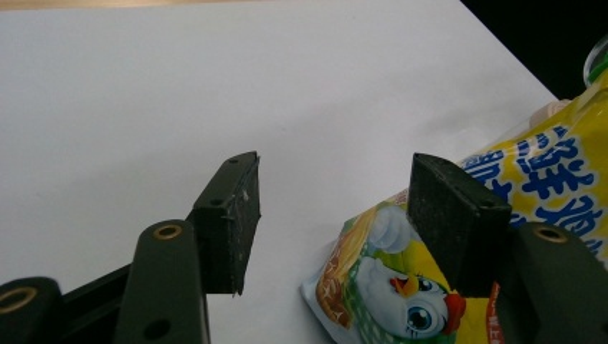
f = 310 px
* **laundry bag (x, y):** no laundry bag visible
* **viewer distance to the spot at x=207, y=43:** 284 millimeters
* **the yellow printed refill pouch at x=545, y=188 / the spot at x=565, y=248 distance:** 70 millimeters
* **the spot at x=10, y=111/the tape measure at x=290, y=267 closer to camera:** can't see any tape measure
